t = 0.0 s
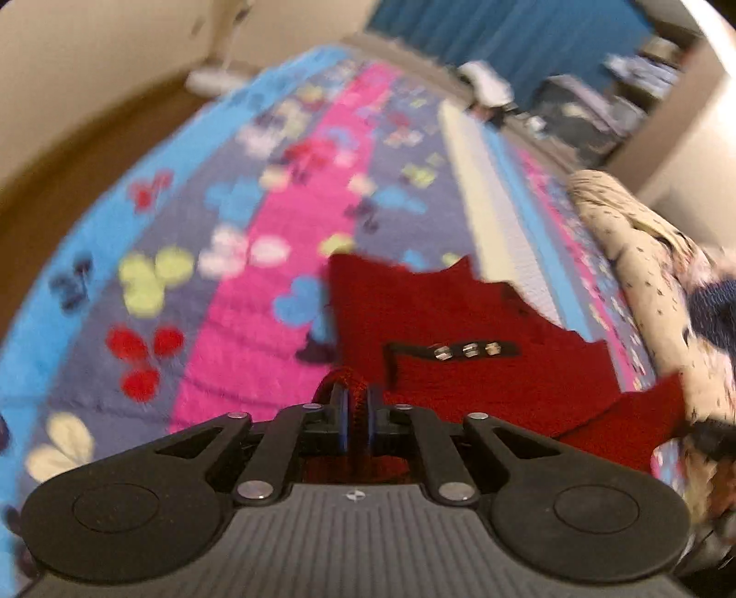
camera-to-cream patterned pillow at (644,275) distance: 831 mm
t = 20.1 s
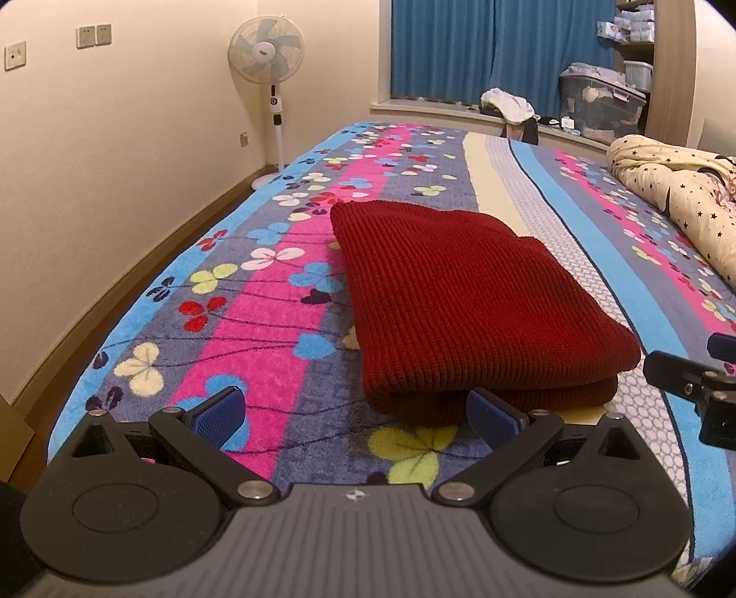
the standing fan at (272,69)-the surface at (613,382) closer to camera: The surface at (613,382)
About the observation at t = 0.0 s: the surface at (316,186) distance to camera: 421 mm
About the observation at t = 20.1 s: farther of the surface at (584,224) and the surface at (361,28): The surface at (361,28)
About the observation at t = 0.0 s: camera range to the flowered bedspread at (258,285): 288 mm
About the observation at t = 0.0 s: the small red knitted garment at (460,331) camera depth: 341 mm
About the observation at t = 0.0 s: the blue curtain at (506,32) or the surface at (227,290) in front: The surface at (227,290)
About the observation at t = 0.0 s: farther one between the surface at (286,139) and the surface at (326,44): The surface at (326,44)
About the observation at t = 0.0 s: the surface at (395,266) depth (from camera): 387 mm
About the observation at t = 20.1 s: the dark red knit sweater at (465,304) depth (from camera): 254 mm
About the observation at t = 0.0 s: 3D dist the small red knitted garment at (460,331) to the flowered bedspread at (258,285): 203 mm
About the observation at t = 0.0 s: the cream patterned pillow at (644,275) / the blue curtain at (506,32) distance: 2048 mm
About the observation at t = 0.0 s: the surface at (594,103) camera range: 1563 mm
